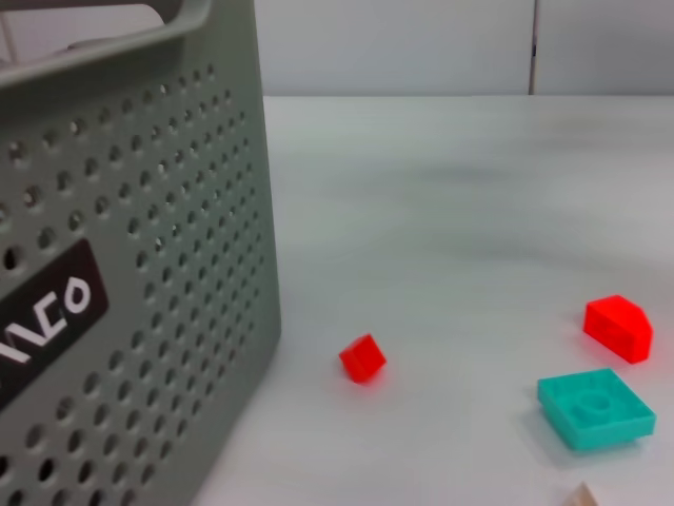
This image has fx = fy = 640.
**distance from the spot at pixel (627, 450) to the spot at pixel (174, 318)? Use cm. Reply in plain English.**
Looks like 17.4 centimeters.

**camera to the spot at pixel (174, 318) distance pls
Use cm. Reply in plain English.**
Somewhere near 20.2 centimeters.

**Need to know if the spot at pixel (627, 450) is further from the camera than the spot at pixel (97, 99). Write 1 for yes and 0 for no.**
1

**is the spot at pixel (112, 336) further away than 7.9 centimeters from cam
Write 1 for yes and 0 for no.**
1

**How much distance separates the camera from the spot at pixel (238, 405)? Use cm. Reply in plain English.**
Depth: 25.6 centimeters.

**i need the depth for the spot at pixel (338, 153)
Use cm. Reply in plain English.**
60.6 centimeters.

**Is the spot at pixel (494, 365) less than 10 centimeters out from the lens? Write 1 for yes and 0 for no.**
0

